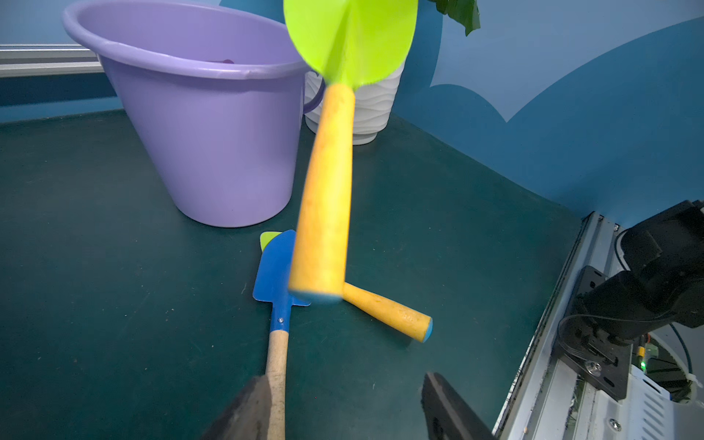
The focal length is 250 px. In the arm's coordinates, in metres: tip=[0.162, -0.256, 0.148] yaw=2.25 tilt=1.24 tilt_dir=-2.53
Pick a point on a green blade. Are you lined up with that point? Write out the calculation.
Green blade: pixel (336, 29)
Spot straight below the gripper: (314, 430)
Offset right in the picture: about -0.021 m (as if seen from straight overhead; perspective puts the point's pixel right of the landing spot)
Offset up in the picture: about 0.120 m
Picture right, in the arm's axes = (cos(yaw), sin(yaw)) = (cos(2.25), sin(2.25)) = (-0.628, 0.778)
Picture up, in the arm's axes = (-sin(yaw), cos(yaw)) = (-0.778, -0.628)
Move = offset right * picture right + offset up * picture up = -0.021 * (-0.628, 0.778) + 0.120 * (-0.778, -0.628) = (-0.080, -0.092) m
Goal = tip + move = (0.162, -0.256) + (-0.080, -0.092) = (0.082, -0.348) m
Distance to move = sqrt((-0.080)^2 + (-0.092)^2) = 0.122 m
Lined up (within 0.02 m)? 0.122 >= 0.02, so no
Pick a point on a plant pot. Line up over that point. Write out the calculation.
Plant pot: pixel (375, 95)
Spot straight below the gripper: (314, 430)
Offset right in the picture: about 0.059 m
Offset up in the picture: about 0.443 m
Picture right, in the arm's axes = (cos(yaw), sin(yaw)) = (cos(2.25), sin(2.25)) = (-0.628, 0.778)
Picture up, in the arm's axes = (-sin(yaw), cos(yaw)) = (-0.778, -0.628)
Move = offset right * picture right + offset up * picture up = 0.059 * (-0.628, 0.778) + 0.443 * (-0.778, -0.628) = (-0.382, -0.232) m
Goal = tip + move = (0.162, -0.256) + (-0.382, -0.232) = (-0.220, -0.488) m
Distance to move = sqrt((-0.382)^2 + (-0.232)^2) = 0.447 m
Lined up to begin with (within 0.02 m)? 0.447 >= 0.02, so no
